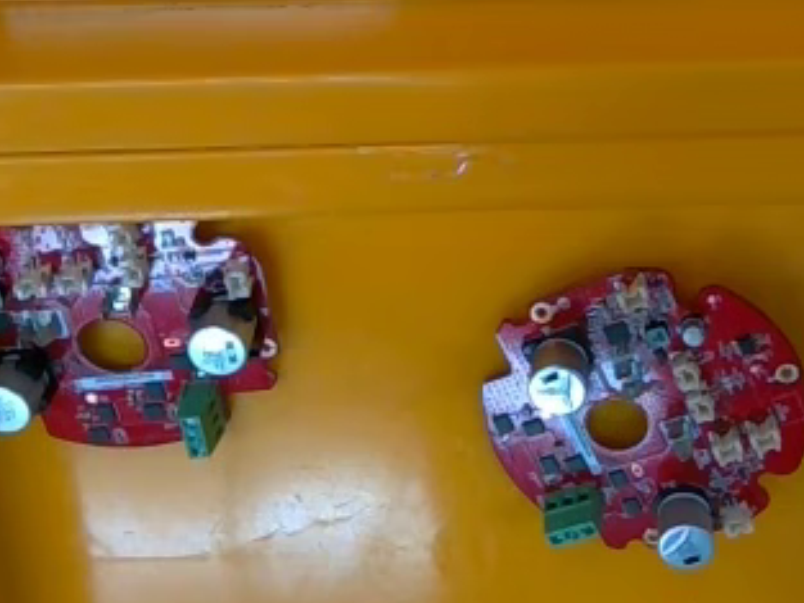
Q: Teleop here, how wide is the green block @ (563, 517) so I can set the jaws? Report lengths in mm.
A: 17 mm
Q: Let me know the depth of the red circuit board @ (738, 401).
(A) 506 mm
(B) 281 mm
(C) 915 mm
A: B
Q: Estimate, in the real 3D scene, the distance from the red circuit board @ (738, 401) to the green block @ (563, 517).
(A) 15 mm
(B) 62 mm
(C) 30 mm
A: B
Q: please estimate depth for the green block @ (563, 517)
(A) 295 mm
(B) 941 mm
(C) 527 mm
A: A
